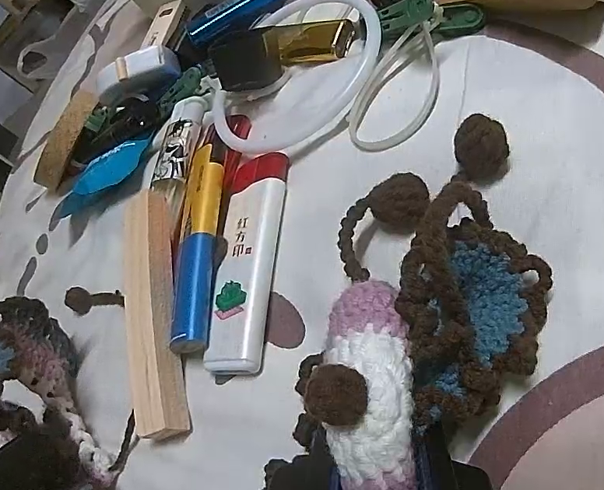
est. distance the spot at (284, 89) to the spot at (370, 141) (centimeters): 6.3
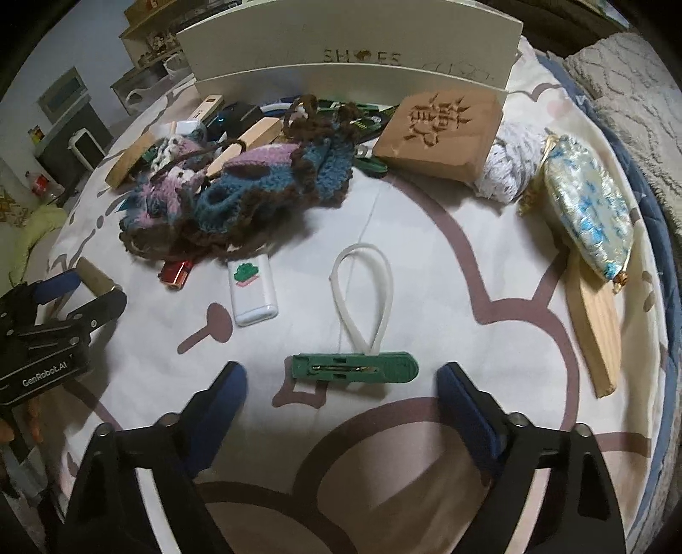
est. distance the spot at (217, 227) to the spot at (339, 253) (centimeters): 6.4
